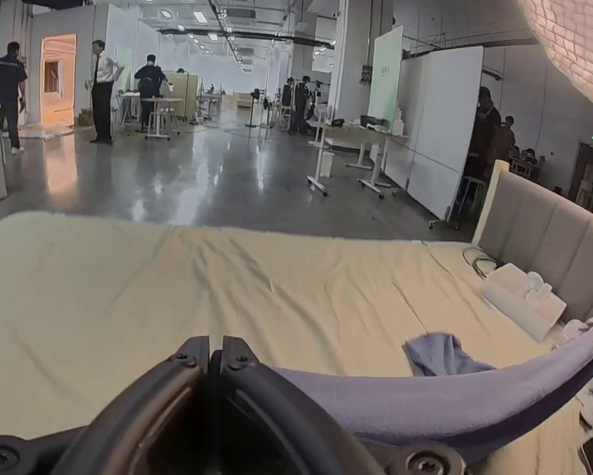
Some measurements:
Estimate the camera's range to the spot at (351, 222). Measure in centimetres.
264.5 cm

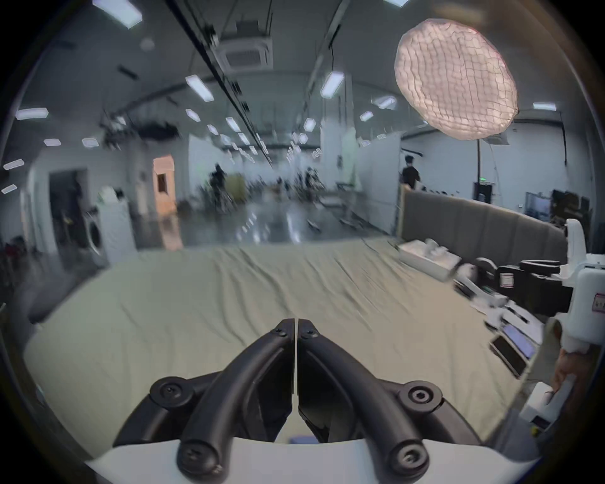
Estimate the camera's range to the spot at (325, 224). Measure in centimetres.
378.7 cm

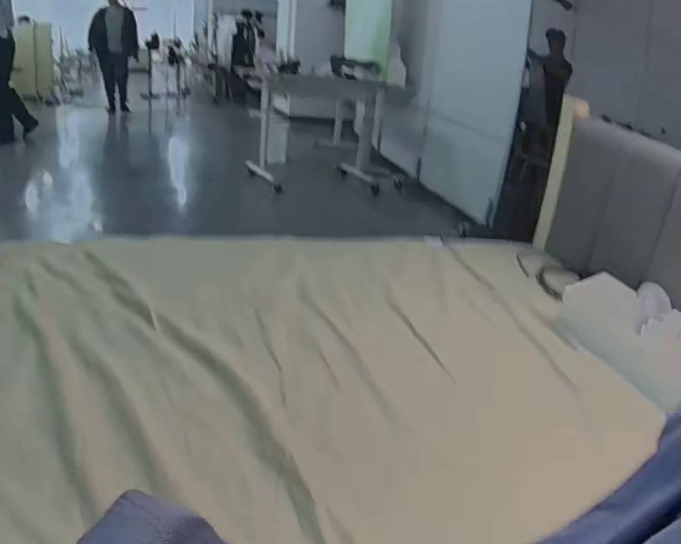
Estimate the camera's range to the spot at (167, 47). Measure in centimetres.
589.9 cm

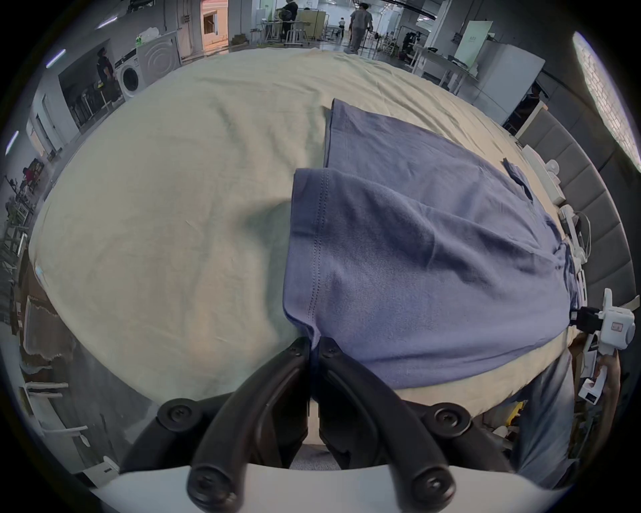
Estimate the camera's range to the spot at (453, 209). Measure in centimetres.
17.4 cm

